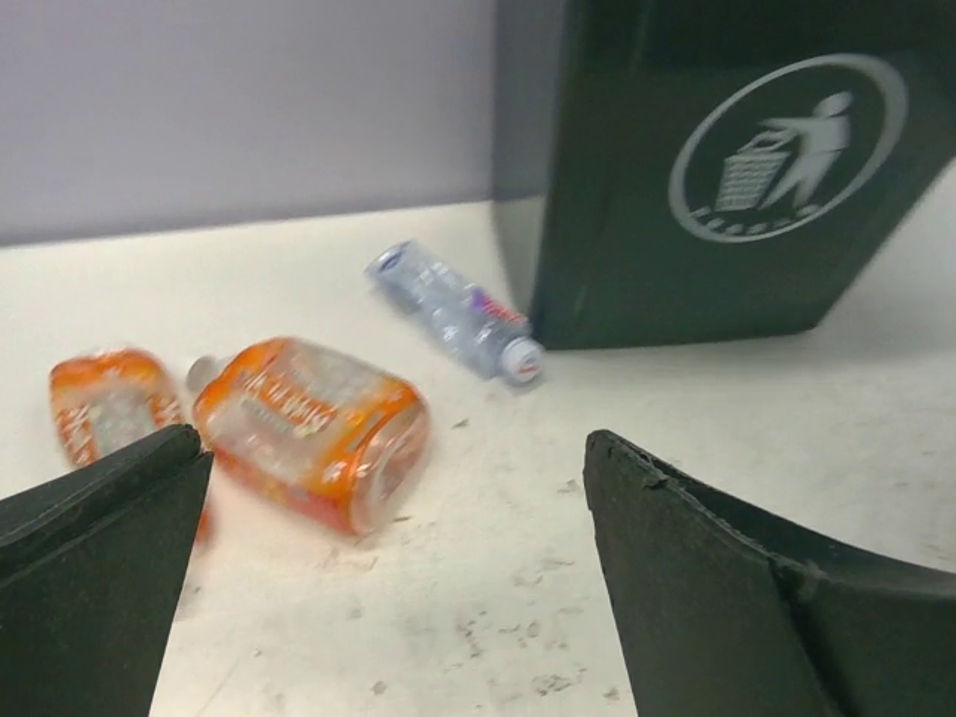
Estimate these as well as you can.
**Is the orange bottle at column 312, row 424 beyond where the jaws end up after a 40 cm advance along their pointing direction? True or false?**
false

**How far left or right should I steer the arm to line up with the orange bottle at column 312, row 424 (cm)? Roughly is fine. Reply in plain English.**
For the orange bottle at column 312, row 424: 6 cm to the left.

